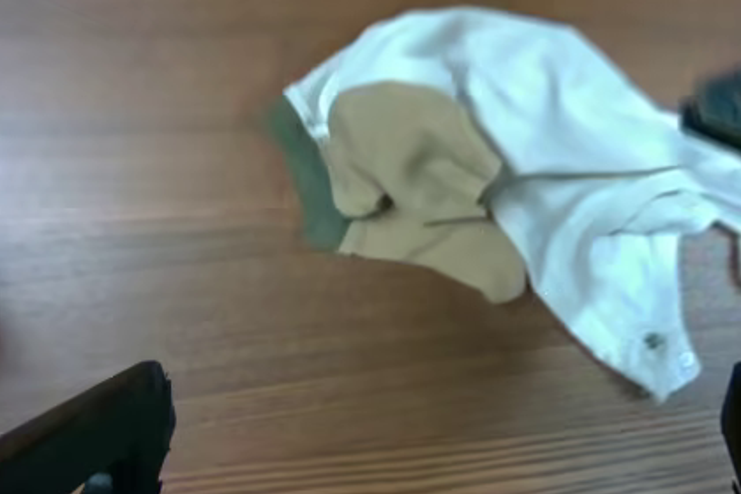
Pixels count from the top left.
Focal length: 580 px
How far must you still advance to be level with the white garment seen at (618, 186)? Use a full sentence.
Projected onto the approach axis, the distance from the fingertips to the white garment seen at (618, 186) comes to 0.242 m.
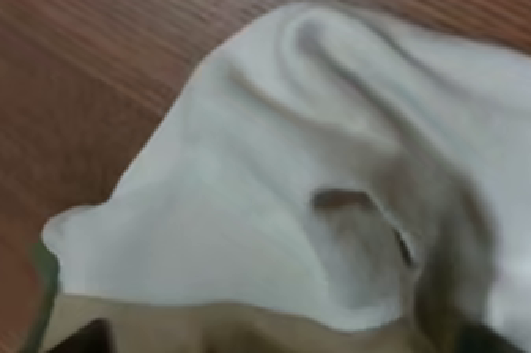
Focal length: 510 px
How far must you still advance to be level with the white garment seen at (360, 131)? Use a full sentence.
Projected onto the approach axis, the distance from the fingertips to the white garment seen at (360, 131) comes to 0.044 m.
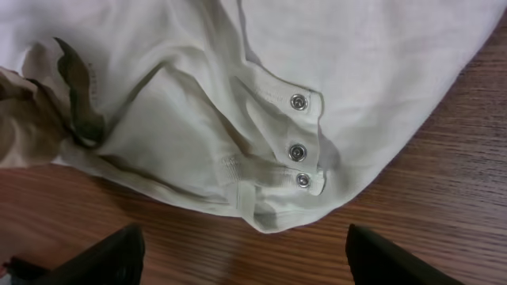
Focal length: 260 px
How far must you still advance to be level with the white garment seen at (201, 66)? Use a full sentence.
Projected onto the approach axis, the distance from the fingertips to the white garment seen at (201, 66) comes to 0.089 m.
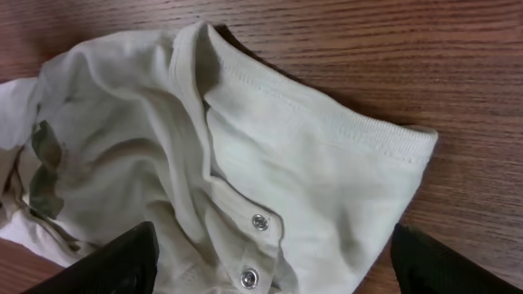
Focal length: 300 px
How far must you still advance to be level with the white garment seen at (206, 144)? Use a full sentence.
Projected onto the approach axis, the distance from the fingertips to the white garment seen at (206, 144) comes to 0.073 m.
